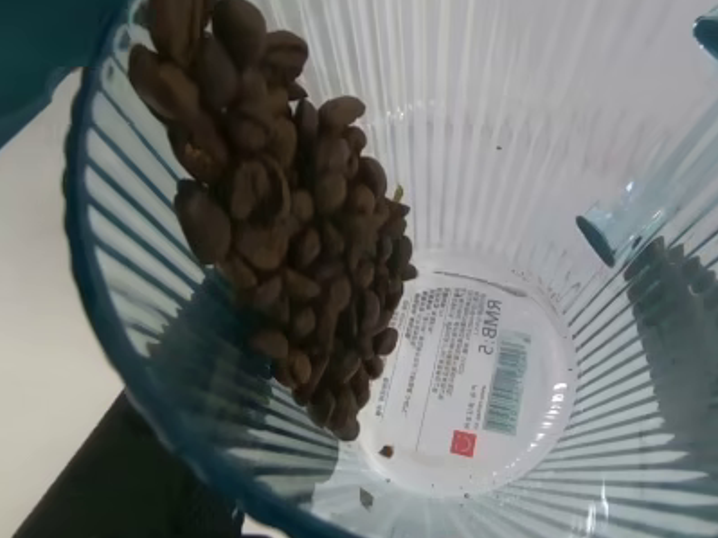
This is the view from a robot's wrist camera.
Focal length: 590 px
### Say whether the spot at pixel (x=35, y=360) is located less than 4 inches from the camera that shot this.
No.

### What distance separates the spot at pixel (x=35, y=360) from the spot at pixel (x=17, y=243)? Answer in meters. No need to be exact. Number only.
0.05

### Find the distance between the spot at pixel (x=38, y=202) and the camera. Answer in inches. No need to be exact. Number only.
8

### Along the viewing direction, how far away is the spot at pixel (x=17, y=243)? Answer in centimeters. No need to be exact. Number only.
21

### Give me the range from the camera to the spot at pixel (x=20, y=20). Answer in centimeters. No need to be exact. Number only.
14

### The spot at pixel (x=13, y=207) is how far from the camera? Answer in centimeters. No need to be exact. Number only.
20

